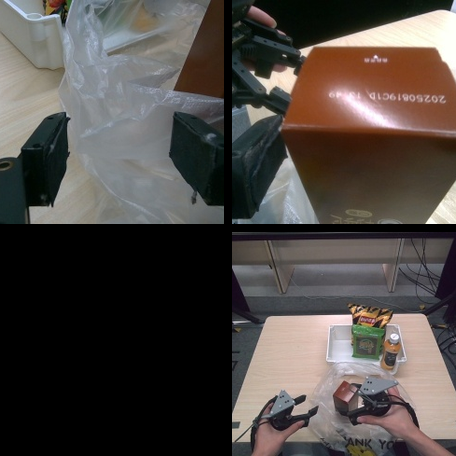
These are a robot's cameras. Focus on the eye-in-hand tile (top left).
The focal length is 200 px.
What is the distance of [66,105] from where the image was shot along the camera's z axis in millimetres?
228

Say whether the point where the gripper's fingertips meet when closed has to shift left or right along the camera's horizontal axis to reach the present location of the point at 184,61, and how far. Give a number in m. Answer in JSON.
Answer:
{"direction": "right", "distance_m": 0.106}

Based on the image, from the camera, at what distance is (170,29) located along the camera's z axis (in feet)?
1.046

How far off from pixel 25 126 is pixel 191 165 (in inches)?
7.03

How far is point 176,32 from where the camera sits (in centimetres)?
31.9

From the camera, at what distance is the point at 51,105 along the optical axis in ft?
0.773

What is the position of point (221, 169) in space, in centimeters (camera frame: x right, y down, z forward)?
(3.8, 2.0, 7.2)

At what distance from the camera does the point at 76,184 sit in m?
0.175

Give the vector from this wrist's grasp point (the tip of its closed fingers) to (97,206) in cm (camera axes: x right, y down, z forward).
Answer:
(-1.7, 7.1, 5.2)

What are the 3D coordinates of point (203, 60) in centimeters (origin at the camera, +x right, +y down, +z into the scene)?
(6.6, -3.7, 14.8)

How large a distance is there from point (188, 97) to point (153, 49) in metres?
0.242

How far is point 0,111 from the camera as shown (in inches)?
8.72

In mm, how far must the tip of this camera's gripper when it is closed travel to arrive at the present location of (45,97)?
160

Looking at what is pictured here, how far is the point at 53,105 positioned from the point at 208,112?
17.6cm

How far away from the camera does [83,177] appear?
0.593ft

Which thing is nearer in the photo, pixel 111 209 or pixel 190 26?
pixel 111 209

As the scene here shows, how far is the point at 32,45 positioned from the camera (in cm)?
23.9

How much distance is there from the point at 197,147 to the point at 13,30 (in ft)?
0.917

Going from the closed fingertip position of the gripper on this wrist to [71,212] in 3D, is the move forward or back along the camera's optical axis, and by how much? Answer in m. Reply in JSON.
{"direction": "forward", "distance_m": 0.047}

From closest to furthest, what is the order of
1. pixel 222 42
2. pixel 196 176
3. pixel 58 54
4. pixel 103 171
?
pixel 196 176 < pixel 222 42 < pixel 103 171 < pixel 58 54

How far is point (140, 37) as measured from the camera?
1.023ft

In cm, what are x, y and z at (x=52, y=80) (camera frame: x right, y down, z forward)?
(-8.0, -4.2, 26.8)

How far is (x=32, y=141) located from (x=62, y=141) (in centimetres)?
2.0

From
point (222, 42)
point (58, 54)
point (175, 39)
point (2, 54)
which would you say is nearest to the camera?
point (222, 42)

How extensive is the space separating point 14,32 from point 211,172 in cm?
28.8

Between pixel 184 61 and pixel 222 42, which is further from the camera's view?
pixel 184 61
